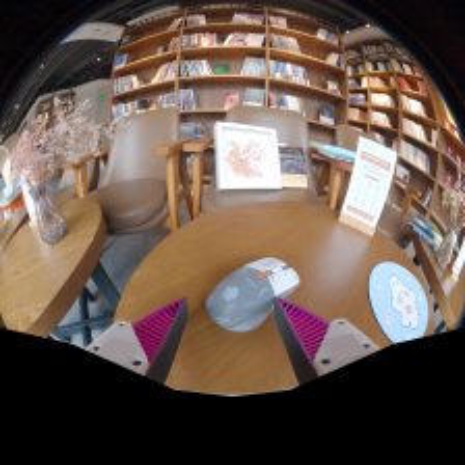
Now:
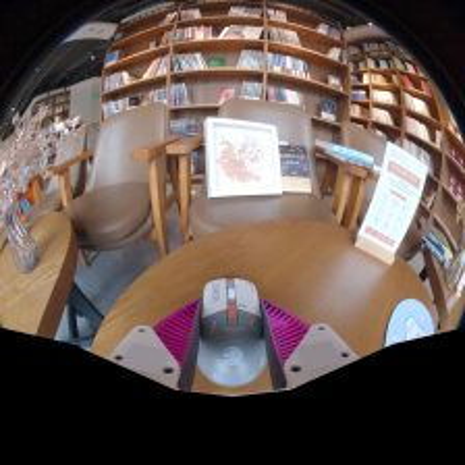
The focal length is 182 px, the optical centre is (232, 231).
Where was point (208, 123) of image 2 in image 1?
[218, 127]
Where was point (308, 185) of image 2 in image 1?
[304, 181]
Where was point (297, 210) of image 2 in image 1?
[294, 201]
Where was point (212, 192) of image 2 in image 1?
[221, 184]
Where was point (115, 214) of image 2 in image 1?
[134, 203]
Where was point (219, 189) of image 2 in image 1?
[226, 183]
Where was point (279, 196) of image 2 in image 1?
[278, 190]
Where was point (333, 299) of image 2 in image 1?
[317, 251]
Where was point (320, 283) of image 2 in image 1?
[307, 240]
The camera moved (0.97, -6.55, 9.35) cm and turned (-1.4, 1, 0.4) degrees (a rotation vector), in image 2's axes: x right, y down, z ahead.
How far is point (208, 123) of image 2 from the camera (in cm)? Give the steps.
Match in image 1: (218, 127)
Lens distortion: too large to triangulate
Depth by eye: about 54.0 cm
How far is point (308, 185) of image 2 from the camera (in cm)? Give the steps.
Match in image 1: (304, 181)
Lens distortion: too large to triangulate
Depth by eye: about 71.0 cm
